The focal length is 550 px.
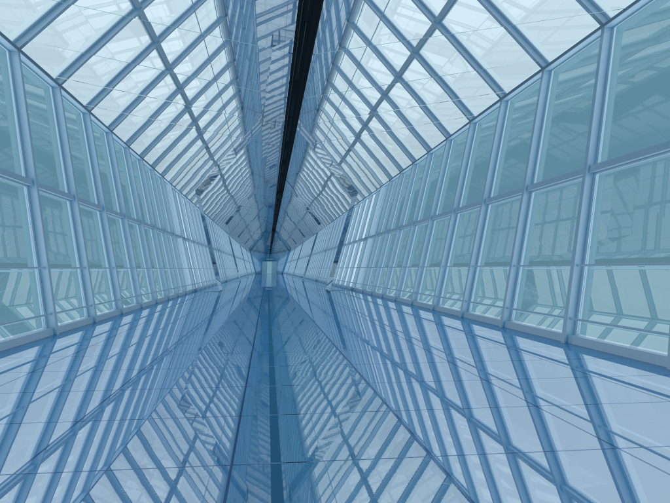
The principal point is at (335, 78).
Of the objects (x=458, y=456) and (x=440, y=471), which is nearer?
(x=440, y=471)

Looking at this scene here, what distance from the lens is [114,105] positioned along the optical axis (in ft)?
39.5

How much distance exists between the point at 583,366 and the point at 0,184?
31.0m

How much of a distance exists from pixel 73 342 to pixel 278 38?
486 cm

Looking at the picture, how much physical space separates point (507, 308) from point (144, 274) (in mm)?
21043

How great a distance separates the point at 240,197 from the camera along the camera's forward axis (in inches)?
952

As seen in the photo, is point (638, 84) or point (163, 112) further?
point (638, 84)

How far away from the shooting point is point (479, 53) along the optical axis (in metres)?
8.71

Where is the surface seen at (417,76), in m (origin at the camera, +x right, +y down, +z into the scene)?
(1.38, -0.04, 9.24)

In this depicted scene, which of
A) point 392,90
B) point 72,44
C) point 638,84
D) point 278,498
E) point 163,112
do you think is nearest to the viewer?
point 278,498

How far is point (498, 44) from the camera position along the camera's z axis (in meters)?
8.48

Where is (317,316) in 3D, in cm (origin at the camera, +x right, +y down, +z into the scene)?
(-36, 479, 1119)

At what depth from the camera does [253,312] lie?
1228cm

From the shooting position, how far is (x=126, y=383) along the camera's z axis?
4656 mm

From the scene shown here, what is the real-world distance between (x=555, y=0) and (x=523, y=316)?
26.9 m

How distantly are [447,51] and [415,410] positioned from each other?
17.7 feet

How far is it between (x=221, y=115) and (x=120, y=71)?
7.53 ft

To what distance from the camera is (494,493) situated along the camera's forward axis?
2.35 m

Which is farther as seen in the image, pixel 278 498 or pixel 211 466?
pixel 211 466

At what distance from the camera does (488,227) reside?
97.0ft

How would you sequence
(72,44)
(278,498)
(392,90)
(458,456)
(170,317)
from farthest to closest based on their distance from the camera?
(170,317)
(392,90)
(72,44)
(458,456)
(278,498)

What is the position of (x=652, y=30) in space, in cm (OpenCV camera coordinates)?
(2655, -403, 4631)

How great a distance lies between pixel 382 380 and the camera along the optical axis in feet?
15.6
